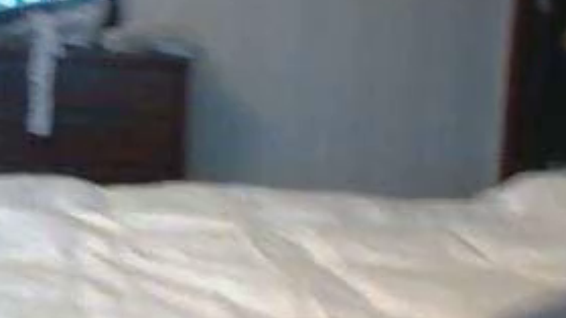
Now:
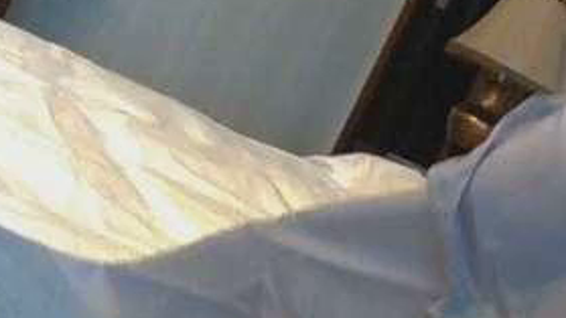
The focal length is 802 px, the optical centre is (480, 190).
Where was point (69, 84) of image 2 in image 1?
[260, 215]
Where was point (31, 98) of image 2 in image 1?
[237, 240]
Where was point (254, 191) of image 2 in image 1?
[444, 249]
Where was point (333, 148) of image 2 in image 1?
[497, 178]
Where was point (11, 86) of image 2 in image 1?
[218, 236]
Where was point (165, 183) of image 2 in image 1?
[366, 270]
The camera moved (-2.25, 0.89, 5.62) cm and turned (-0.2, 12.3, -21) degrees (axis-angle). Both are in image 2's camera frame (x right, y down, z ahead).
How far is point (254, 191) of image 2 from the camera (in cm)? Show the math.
Same point in image 1: (444, 249)
Lens distortion: small
Corrected for the turn = (444, 249) rotated by (0.2, -12.3, 21) degrees = (252, 199)
Shift in y = 199 − 191 = 8 px, too small to triangulate
Estimated depth ≈ 115.2 cm
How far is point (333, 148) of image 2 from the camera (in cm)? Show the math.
Same point in image 1: (497, 178)
Lens distortion: small
Corrected for the turn = (497, 178) rotated by (0.2, -12.3, 21) degrees = (331, 150)
Shift in x = 331 − 333 = -2 px, too small to triangulate
Estimated depth ≈ 395.3 cm
